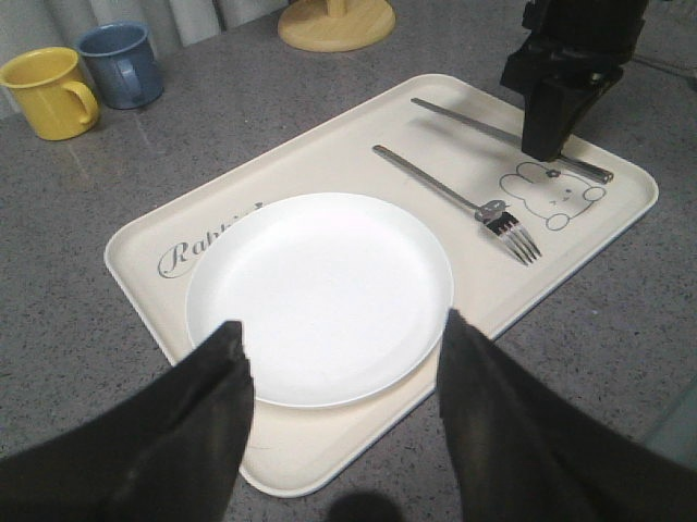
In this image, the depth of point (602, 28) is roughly 33.3 cm.
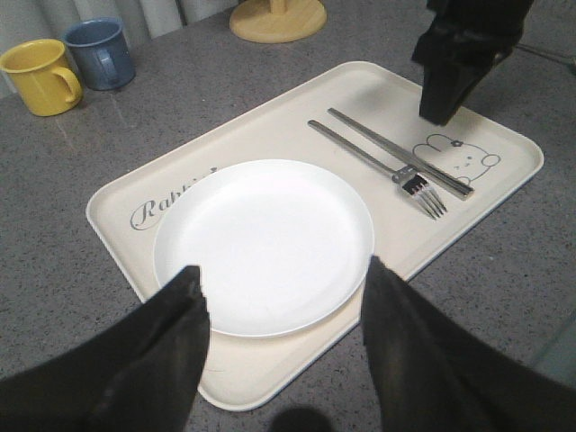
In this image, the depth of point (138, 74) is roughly 60.7 cm.
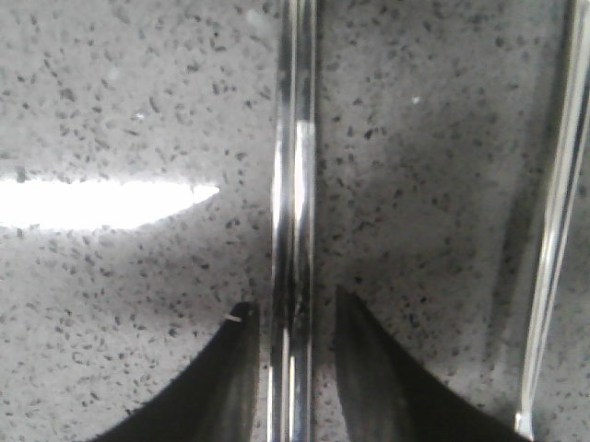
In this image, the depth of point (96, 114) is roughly 11.6 cm.
